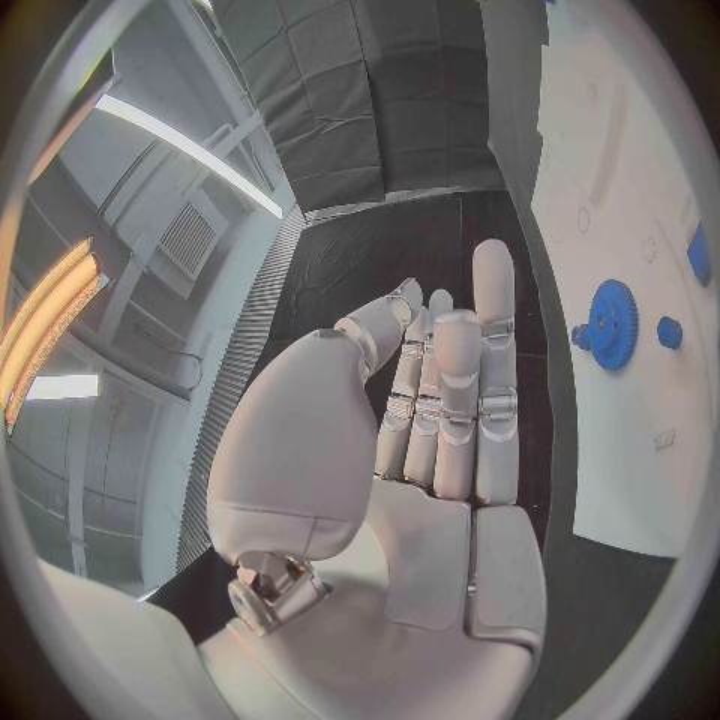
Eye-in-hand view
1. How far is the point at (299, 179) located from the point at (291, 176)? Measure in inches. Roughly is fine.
Just about 2 inches.
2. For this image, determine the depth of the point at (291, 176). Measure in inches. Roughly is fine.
The camera is 44 inches from the point at (291, 176).
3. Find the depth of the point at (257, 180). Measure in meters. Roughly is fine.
2.00 meters or so.
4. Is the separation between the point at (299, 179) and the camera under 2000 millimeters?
Yes.
